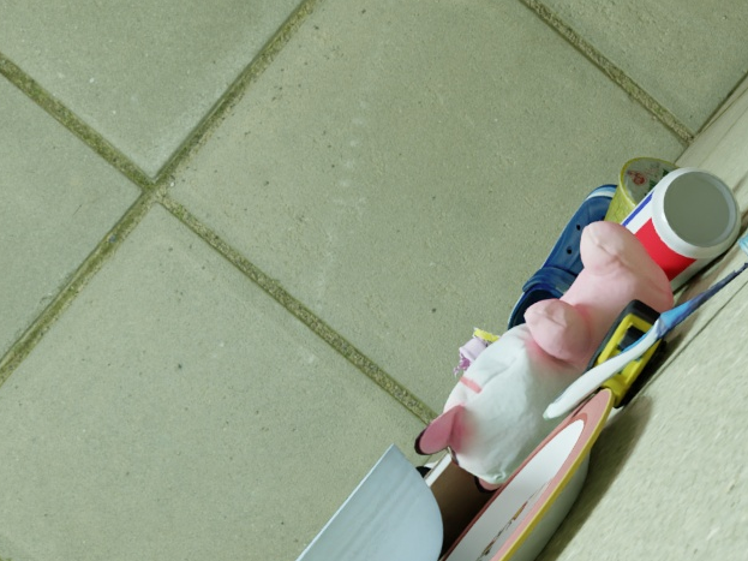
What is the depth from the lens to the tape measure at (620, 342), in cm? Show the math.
Edges: (657, 313), (602, 389)
Real size across the line of sight ≈ 6.1 cm
Apparent size = √((657 − 602)² + (389 − 313)²) = 94 px
Focal length ≈ 1100 px
Distance = focal length × real size ÷ apparent size = 1100 × 6.1 ÷ 94 = 71.4 cm
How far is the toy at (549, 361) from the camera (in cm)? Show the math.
Edges: (645, 249), (459, 465)
Real size across the line of sight ≈ 20.7 cm
Apparent size = √((645 − 459)² + (465 − 249)²) = 285 px
Distance = focal length × real size ÷ apparent size = 1100 × 20.7 ÷ 285 = 79.9 cm
